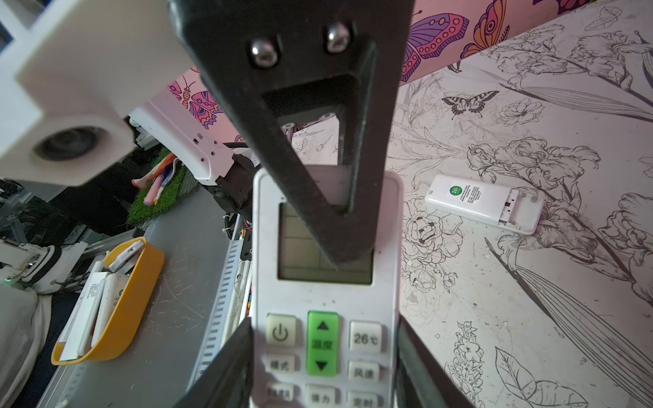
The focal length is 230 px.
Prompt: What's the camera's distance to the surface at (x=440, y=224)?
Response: Maybe 33.7 centimetres.

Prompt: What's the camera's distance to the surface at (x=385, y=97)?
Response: Maybe 6.8 centimetres.

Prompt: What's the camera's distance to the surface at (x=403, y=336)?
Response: Maybe 7.9 centimetres.

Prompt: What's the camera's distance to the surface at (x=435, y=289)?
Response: Maybe 29.5 centimetres.

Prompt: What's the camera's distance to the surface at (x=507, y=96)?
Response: Maybe 40.0 centimetres.

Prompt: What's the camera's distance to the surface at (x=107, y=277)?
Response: Maybe 48.9 centimetres.

